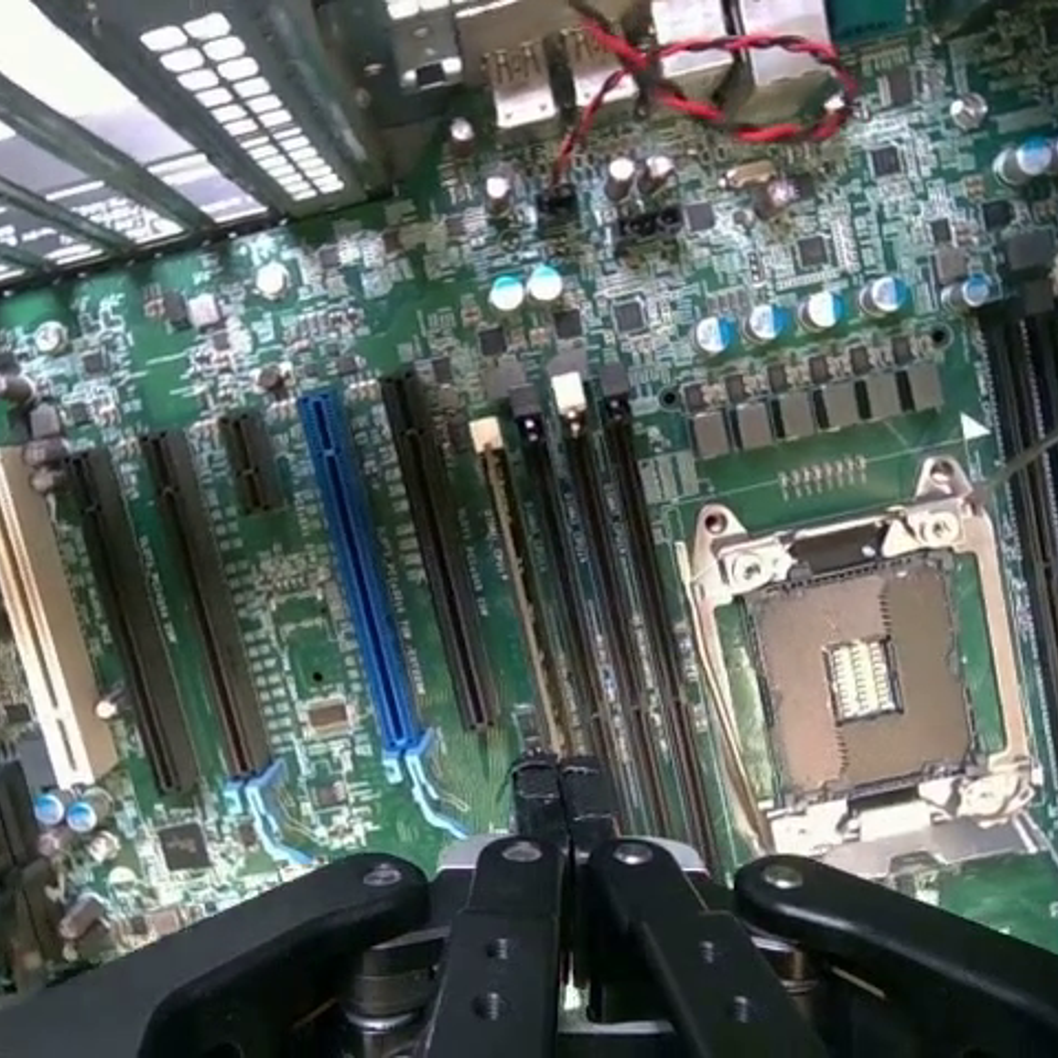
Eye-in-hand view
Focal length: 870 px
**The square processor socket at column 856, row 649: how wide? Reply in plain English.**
Maybe 1.9 inches.

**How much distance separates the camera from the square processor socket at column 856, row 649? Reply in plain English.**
Somewhere near 8.5 inches.

